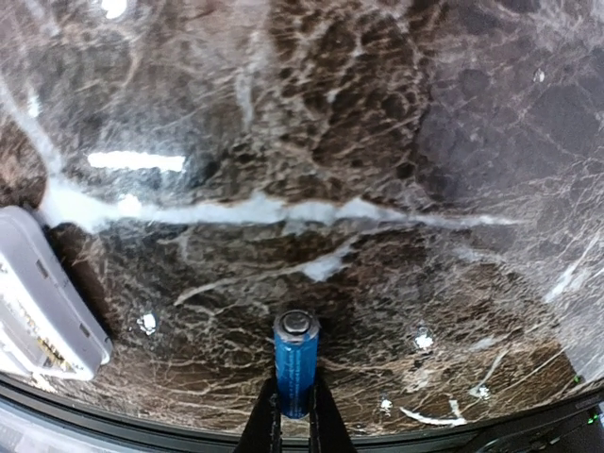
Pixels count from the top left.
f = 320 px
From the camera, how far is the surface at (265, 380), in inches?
Roughly 3.7 inches.

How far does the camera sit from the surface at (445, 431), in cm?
Maybe 13.3 centimetres.

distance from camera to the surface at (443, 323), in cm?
I'd say 8.1 centimetres.

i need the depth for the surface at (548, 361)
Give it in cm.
The depth is 10.2 centimetres.

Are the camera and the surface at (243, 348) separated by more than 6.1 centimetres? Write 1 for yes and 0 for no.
1

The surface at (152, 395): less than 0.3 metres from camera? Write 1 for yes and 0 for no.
1

